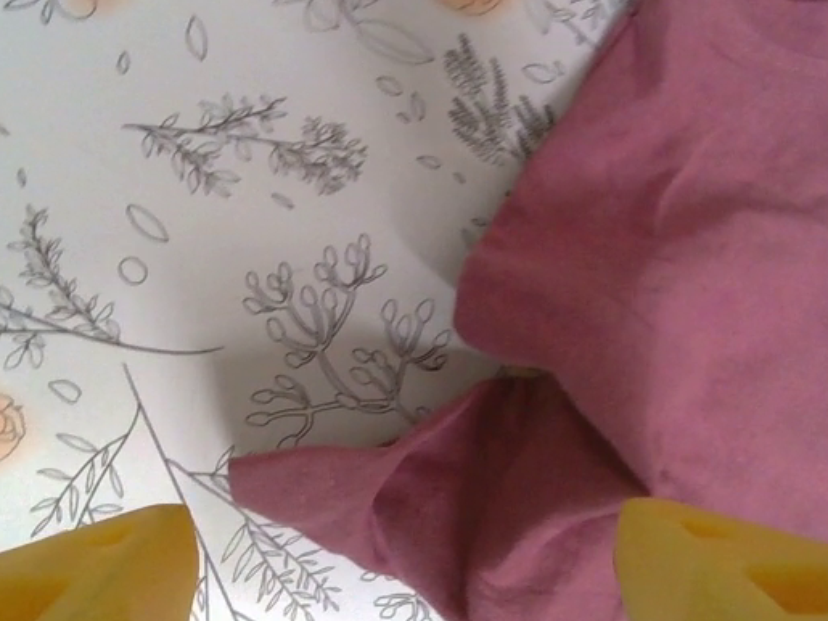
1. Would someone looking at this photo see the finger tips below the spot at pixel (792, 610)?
nope
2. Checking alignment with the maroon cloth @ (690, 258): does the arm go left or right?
right
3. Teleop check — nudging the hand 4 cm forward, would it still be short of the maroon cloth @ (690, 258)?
yep
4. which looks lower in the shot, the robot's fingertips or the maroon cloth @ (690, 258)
the robot's fingertips
